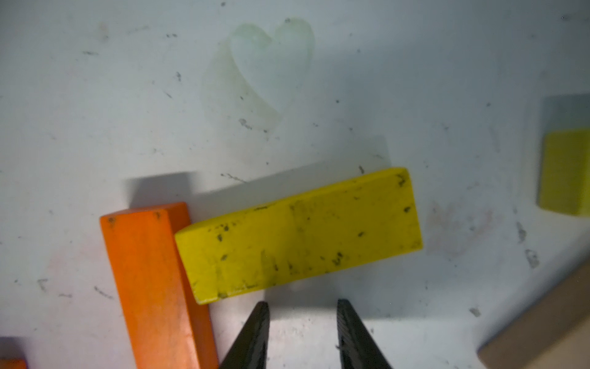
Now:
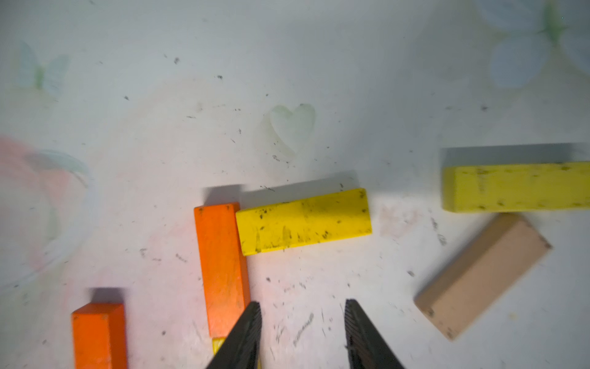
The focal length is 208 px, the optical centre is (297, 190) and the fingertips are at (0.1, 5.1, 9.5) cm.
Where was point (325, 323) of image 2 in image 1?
out of view
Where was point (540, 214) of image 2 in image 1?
out of view
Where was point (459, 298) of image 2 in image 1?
out of view
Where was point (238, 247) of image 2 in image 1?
[183, 285]
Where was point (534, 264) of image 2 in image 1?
out of view
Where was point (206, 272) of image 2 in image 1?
[131, 324]
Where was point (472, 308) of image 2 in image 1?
out of view
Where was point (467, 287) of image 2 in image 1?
out of view
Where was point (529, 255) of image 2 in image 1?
out of view
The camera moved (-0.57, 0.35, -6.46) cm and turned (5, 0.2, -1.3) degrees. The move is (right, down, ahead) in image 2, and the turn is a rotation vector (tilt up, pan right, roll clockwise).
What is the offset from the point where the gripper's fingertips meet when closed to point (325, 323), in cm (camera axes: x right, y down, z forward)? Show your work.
Same point in image 1: out of view, so can't triangulate
Estimated depth ≈ 15.6 cm
Right of the camera ≈ 2.1 cm
Down from the camera ≈ 9.3 cm
Offset = (right, down, depth) - fingertips = (2.1, 9.3, 15.6) - (0.1, 5.1, 9.5) = (2.0, 4.2, 6.1) cm
Between the fingers? no
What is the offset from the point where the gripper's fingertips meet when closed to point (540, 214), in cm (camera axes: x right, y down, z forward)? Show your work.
Same point in image 1: out of view, so can't triangulate
Estimated depth ≈ 14.8 cm
Right of the camera ≈ 17.4 cm
Down from the camera ≈ 1.6 cm
Offset = (right, down, depth) - fingertips = (17.4, 1.6, 14.8) - (0.1, 5.1, 9.5) = (17.3, -3.5, 5.3) cm
Between the fingers? no
